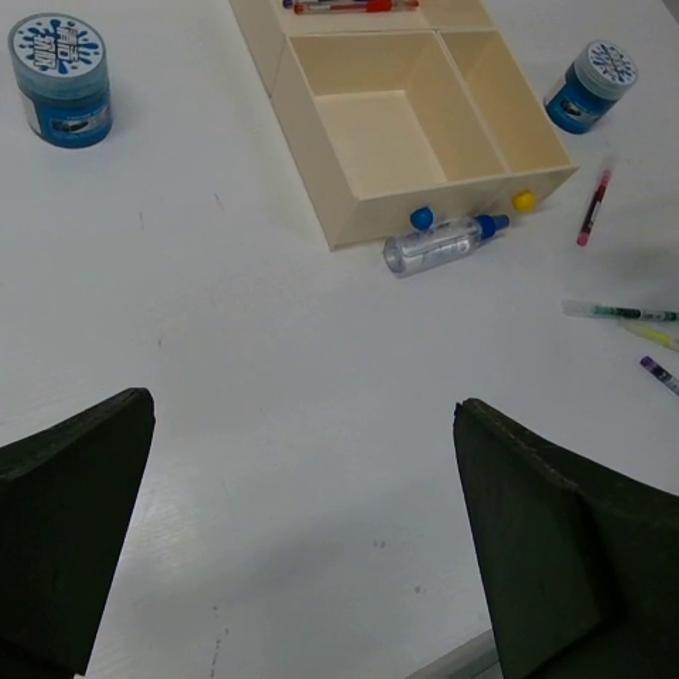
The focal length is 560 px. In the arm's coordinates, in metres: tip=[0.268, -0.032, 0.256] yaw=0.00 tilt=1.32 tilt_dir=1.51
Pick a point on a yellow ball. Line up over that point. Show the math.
Yellow ball: pixel (525, 201)
Spot straight below the gripper: (215, 520)
Offset right in the picture ~ 0.247 m
Offset up in the picture ~ 0.283 m
Picture right, in the arm's axes = (cos(yaw), sin(yaw)) = (cos(0.00), sin(0.00)) = (1.000, 0.000)
Picture up, in the arm's axes = (-sin(yaw), cos(yaw)) = (0.000, 1.000)
Move = offset right * picture right + offset up * picture up = 0.247 * (1.000, 0.000) + 0.283 * (0.000, 1.000) = (0.247, 0.283) m
New position = tip + move = (0.268, -0.032) + (0.247, 0.283) = (0.515, 0.251) m
Length of the move = sqrt(0.247**2 + 0.283**2) = 0.376 m
Lined up already (within 0.02 m)? 0.376 >= 0.02, so no
